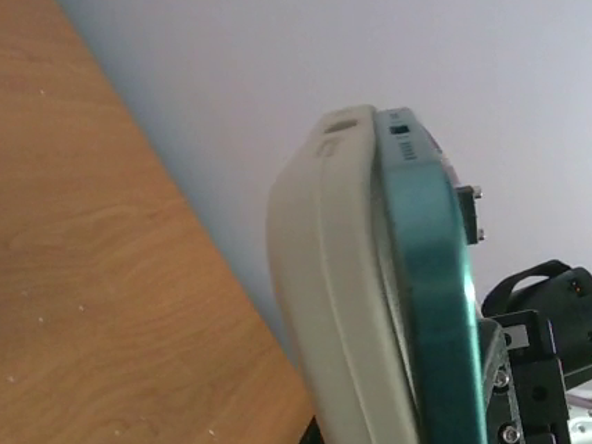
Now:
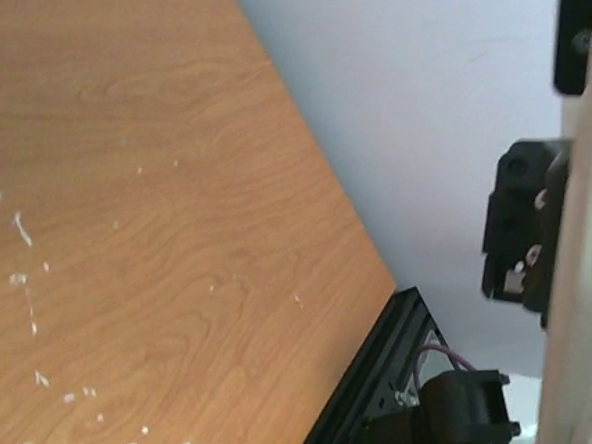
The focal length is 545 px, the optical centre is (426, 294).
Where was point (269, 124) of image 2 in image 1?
[182, 258]
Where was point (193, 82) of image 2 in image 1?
[102, 226]
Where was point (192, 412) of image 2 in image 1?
out of view
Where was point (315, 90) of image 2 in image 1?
[229, 222]
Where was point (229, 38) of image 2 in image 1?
[141, 180]
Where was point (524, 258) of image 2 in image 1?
hidden
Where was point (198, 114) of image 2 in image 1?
[107, 257]
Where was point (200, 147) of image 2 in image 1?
[108, 289]
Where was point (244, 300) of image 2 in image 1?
[153, 441]
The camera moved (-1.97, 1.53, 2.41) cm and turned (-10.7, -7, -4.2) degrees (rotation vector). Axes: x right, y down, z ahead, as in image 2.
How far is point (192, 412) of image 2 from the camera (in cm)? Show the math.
In image 1: out of view, so can't triangulate
Depth by eye ≈ 37.6 cm
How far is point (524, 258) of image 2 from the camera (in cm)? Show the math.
In image 1: hidden, so can't triangulate
Depth by eye ≈ 23.2 cm
